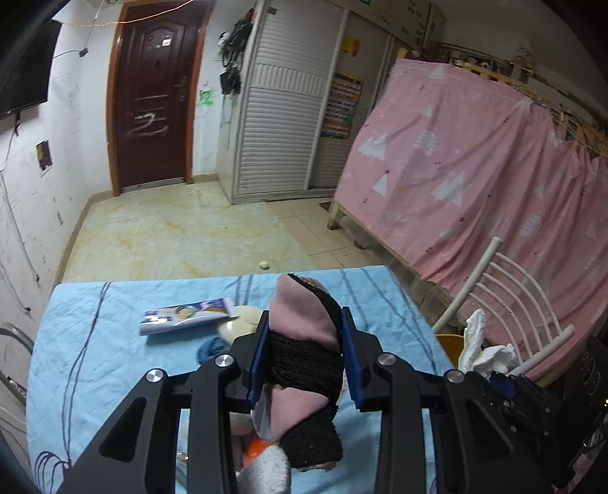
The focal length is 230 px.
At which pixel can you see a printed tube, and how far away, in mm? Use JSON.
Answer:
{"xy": [189, 318], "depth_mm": 237}

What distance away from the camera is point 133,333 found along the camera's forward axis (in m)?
0.214

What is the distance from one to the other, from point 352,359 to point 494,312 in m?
0.666

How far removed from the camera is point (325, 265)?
1607 mm

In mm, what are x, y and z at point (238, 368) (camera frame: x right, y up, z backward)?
(-24, -39, -75)

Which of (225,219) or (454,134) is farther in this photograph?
(225,219)

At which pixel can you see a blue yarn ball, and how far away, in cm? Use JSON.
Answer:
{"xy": [210, 347], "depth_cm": 20.7}

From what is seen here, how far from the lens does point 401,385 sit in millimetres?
62

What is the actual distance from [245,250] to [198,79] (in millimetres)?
1712

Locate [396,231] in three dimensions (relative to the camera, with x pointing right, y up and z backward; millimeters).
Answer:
(588, 174, -1413)

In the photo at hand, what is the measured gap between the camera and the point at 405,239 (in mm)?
1367

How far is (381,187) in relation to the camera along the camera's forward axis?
1446 mm

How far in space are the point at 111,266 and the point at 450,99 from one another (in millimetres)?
2408

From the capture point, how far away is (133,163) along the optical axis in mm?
1727

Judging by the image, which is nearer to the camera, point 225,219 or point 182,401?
point 182,401

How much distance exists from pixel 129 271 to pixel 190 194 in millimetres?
1082

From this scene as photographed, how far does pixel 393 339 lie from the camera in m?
0.294

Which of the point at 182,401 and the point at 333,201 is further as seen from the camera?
the point at 333,201

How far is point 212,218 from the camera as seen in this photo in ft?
5.810
